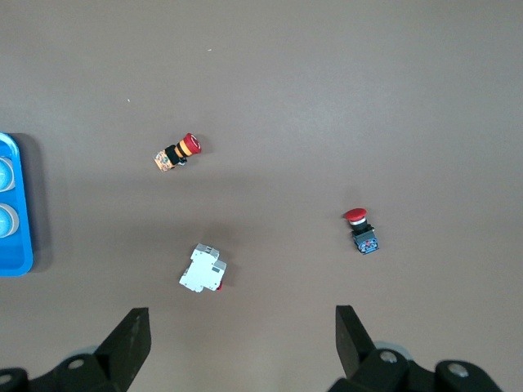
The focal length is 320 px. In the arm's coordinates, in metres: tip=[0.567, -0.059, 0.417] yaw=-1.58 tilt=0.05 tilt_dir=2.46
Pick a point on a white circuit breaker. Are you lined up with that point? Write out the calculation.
White circuit breaker: at (206, 271)
Going straight down, the gripper lands at: (262, 194)
Error right in the picture: about -0.102 m
Error up in the picture: about -0.135 m
Picture right, in the arm's axes = (cos(yaw), sin(yaw)) = (cos(-1.58), sin(-1.58)) = (-0.009, -1.000)
Picture up, in the arm's axes = (-sin(yaw), cos(yaw)) = (1.000, -0.009)
Move = error right * picture right + error up * picture up = -0.102 * (-0.009, -1.000) + (-0.135) * (1.000, -0.009) = (-0.134, 0.103) m
Goal = tip + move = (0.567, -0.059) + (-0.134, 0.103) = (0.433, 0.044) m
Distance to move = sqrt((-0.134)^2 + 0.103^2) = 0.169 m
Lined up (within 0.02 m)? 0.169 >= 0.02, so no
